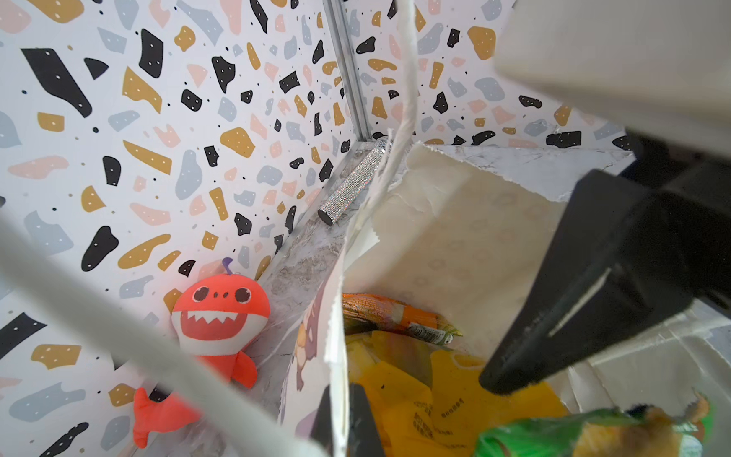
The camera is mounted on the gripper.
What's the camera-distance offset of the point at x=197, y=300 beyond the point at x=578, y=290? No need to be exact. 27 cm
So how far away from us is the point at x=45, y=143 in this picture? No need to be exact. 26 cm
Hey, which is nearer the camera, the point at x=129, y=157 or the point at x=293, y=161? The point at x=129, y=157
